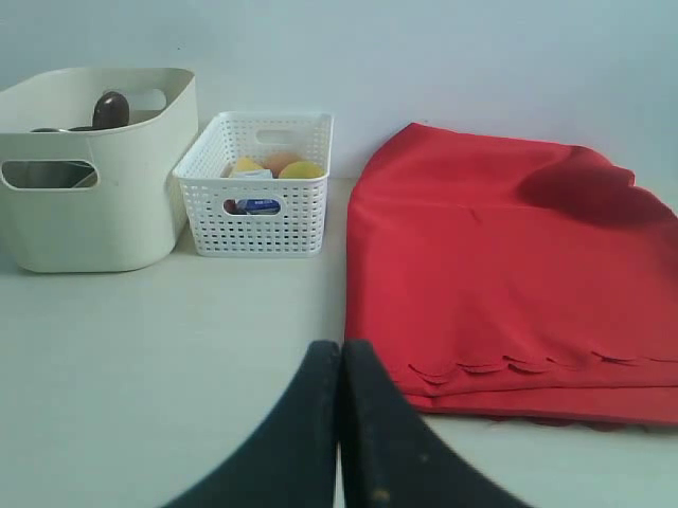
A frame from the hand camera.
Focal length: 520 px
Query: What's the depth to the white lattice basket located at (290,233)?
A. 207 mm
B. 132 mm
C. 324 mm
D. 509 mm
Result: D
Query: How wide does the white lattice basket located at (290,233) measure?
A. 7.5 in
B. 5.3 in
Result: B
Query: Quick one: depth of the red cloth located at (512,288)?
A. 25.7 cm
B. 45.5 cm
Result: B
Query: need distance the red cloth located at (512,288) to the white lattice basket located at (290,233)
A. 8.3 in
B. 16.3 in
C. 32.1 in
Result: A
